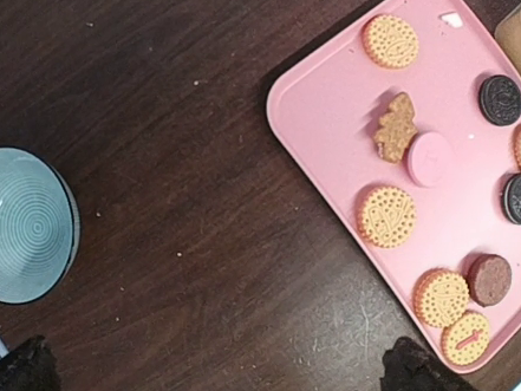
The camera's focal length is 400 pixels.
How far left or right, up or down, and forward or back must the fingertips move to reach the tan cookie at 390,40? I need it in inches. Right by 5.5 inches, then up by 2.1 inches, then forward by 9.7 inches.
How far are the gripper fingertips from the edge-on pink cookie at 430,154? I need it in inches. 10.2 inches.
How far away is the pink tray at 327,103 from the hand's fingertips? I need it in inches. 9.7 inches.
Say whether the teal bowl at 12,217 is less than 5 inches from the pincer tips. Nope.
